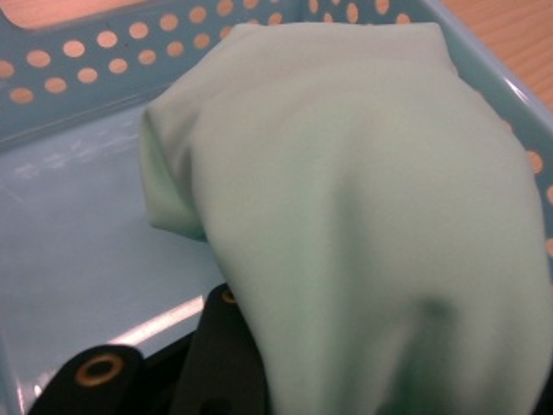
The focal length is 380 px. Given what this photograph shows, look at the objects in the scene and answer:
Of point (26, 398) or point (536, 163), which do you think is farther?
point (26, 398)

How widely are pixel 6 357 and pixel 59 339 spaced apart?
0.019 metres

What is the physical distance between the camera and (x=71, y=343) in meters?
0.156

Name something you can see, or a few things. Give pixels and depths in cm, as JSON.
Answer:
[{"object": "pale green cloth", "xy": [351, 225], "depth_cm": 6.3}]

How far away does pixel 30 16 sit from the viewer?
0.759 feet

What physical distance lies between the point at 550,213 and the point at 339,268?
4.25 inches

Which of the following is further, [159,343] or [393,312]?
[159,343]

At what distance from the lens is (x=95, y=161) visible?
0.193 m

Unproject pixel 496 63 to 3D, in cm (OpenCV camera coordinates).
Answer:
(7.8, -5.1, 12.7)

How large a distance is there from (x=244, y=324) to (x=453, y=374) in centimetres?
3.9

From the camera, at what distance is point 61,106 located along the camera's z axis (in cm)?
19.6

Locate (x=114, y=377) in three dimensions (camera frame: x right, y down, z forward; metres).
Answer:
(-0.027, 0.028, 0.064)

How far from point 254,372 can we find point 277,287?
1.4 cm

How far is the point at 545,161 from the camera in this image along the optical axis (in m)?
0.121

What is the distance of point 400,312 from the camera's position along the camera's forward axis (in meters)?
0.060

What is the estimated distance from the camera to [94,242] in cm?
17.5

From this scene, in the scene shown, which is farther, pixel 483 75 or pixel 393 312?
pixel 483 75

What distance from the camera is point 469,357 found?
0.188 feet
